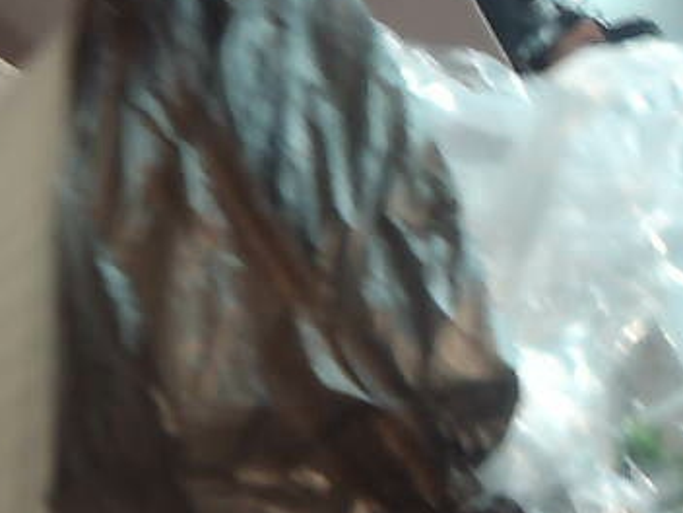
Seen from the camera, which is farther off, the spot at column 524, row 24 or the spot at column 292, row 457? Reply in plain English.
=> the spot at column 524, row 24
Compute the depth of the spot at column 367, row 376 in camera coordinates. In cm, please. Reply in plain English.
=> That's 15.7 centimeters.
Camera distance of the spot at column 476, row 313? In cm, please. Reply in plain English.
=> That's 17.2 centimeters.
